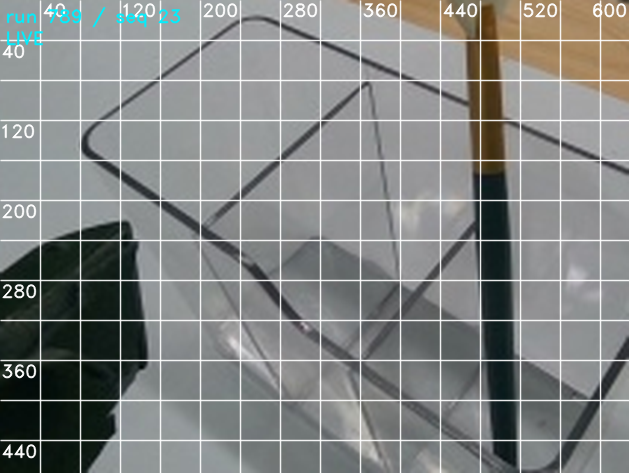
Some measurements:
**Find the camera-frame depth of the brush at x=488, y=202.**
0.14 meters

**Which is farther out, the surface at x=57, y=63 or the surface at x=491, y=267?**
the surface at x=57, y=63

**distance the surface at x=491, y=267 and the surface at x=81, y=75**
0.28 meters

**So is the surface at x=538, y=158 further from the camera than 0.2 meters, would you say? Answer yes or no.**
no

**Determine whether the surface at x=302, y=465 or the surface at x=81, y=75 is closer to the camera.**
the surface at x=302, y=465

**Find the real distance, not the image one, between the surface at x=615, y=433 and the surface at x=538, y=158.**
0.10 meters

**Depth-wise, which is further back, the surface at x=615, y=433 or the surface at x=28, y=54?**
the surface at x=28, y=54

